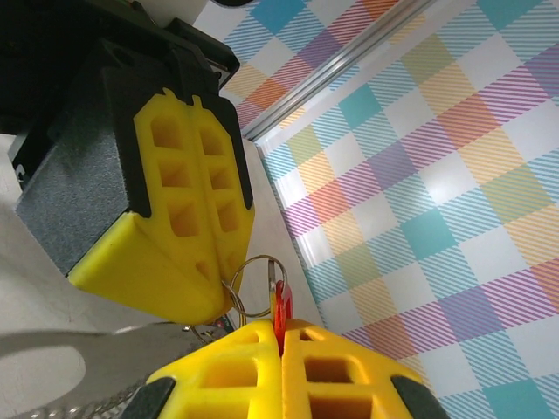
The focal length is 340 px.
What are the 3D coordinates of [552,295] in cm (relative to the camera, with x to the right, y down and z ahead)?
(49.4, 15.1, 60.7)

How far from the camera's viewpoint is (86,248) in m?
0.082

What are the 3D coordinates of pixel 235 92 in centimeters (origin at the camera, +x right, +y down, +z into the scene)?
(-10.0, -29.6, 85.8)

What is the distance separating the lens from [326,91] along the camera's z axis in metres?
0.906

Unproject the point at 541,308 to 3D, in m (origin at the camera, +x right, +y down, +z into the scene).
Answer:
(0.479, 0.176, 0.614)

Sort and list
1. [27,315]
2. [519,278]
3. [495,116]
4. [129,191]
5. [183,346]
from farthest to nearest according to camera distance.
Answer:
[495,116], [519,278], [183,346], [27,315], [129,191]

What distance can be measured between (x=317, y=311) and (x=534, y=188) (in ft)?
1.686

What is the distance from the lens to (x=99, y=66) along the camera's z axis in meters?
0.084

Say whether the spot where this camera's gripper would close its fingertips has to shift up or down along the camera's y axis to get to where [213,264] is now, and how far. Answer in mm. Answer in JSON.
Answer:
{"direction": "up", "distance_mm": 20}

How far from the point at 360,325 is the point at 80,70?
31.67 inches

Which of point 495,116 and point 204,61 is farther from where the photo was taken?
point 495,116

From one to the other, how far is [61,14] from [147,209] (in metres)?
0.051

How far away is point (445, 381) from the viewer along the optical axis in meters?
0.685

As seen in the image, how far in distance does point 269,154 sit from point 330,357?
3.079ft

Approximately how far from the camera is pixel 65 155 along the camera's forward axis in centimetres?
8.9

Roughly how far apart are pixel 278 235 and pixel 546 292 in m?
0.542

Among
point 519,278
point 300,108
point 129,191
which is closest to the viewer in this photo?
point 129,191

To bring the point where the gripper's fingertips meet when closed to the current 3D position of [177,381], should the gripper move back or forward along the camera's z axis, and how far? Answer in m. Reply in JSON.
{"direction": "back", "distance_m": 0.031}

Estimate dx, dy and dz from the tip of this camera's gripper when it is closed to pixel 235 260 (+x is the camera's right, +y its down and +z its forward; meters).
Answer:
(-0.014, -0.020, 0.012)

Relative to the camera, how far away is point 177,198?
8.8 cm

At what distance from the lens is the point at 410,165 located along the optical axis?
76.5 centimetres

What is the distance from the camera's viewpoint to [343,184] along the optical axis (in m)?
0.853

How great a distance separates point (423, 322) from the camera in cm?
72.0

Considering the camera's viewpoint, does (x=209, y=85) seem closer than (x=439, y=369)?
Yes

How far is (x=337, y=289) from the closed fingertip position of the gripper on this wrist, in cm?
77.1

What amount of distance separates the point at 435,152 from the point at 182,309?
0.762 metres
